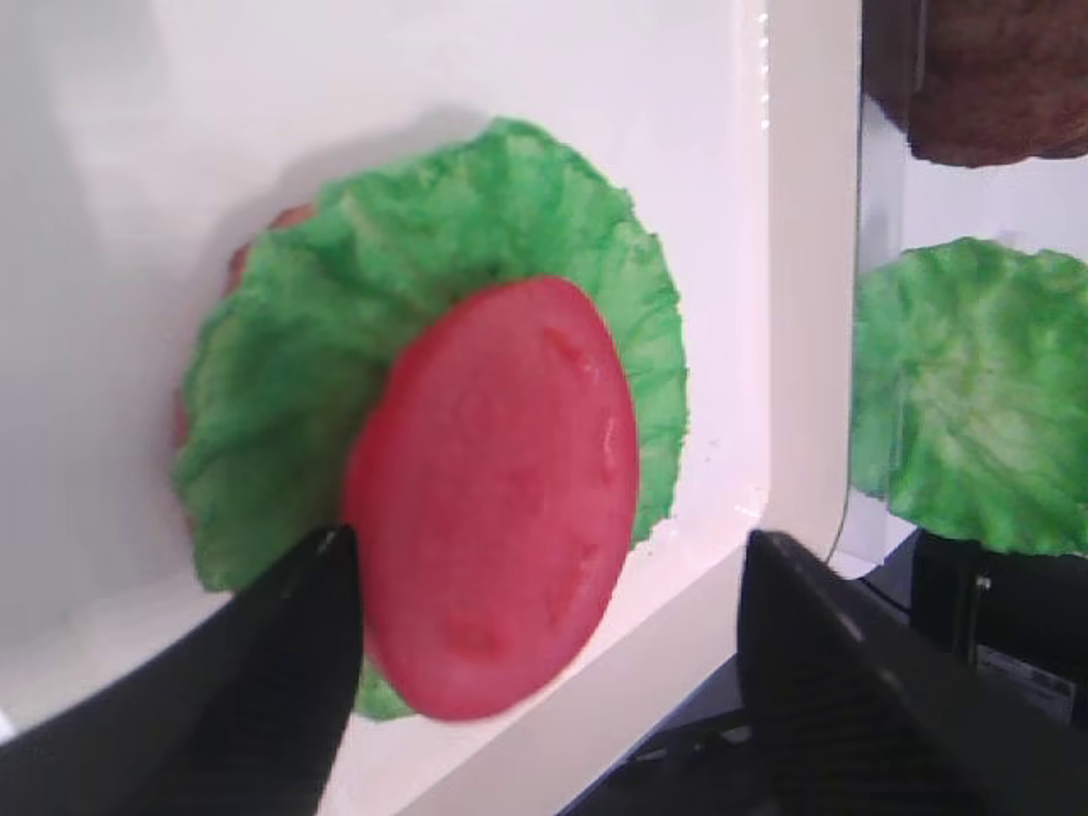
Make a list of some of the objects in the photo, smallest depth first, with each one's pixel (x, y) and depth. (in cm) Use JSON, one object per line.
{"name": "red toy tomato slice", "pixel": [490, 493], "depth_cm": 12.7}
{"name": "white tray", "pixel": [141, 145], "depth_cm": 13.0}
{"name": "green toy lettuce", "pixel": [284, 374], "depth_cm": 13.4}
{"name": "red toy tomato slice", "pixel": [293, 216], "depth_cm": 13.8}
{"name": "brown toy patty", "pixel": [1007, 80], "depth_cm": 21.4}
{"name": "green toy lettuce", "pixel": [971, 369], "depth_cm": 28.4}

